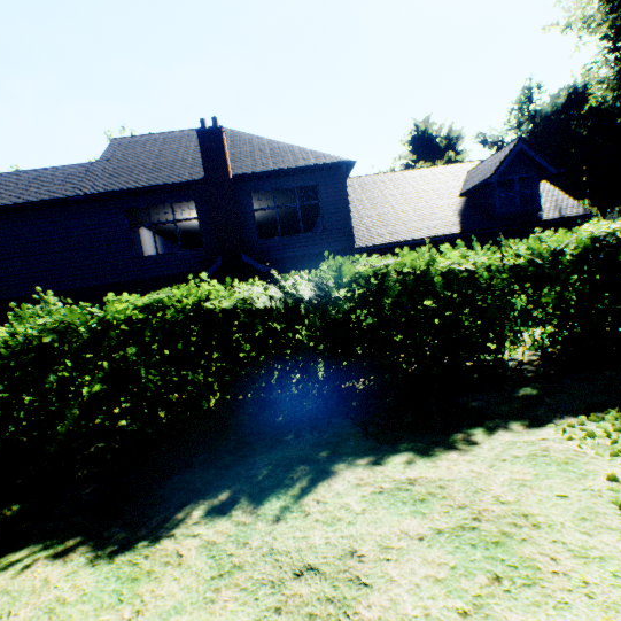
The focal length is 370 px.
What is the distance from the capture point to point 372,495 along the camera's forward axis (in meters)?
3.34

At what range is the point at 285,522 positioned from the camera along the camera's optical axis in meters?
3.36

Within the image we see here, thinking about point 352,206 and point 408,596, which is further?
point 352,206

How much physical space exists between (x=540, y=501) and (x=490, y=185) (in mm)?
16402

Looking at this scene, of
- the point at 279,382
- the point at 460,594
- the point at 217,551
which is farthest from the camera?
the point at 279,382

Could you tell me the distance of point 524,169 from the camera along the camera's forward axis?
16316 mm

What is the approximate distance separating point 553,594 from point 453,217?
16484 mm

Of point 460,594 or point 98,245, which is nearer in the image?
point 460,594

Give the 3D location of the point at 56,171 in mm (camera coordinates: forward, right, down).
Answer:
(16622, -11182, -6086)

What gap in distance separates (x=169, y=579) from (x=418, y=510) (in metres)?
2.19

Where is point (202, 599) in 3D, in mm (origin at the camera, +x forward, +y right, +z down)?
(2732, -832, 2235)

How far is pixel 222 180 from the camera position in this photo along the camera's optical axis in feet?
47.7

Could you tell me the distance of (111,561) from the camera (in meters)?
3.31

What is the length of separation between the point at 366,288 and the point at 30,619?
5187mm

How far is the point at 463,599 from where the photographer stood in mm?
2135

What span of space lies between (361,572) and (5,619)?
2.83m

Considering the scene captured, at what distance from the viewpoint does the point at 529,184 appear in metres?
16.9

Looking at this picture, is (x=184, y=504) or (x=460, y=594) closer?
(x=460, y=594)

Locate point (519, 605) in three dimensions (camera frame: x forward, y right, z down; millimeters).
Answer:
(2013, 1198, 1693)

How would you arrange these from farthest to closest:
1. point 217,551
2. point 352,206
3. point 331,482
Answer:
point 352,206 → point 331,482 → point 217,551

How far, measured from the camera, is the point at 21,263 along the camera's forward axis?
14570 mm

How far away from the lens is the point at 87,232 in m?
14.7

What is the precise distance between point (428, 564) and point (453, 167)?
21915 millimetres
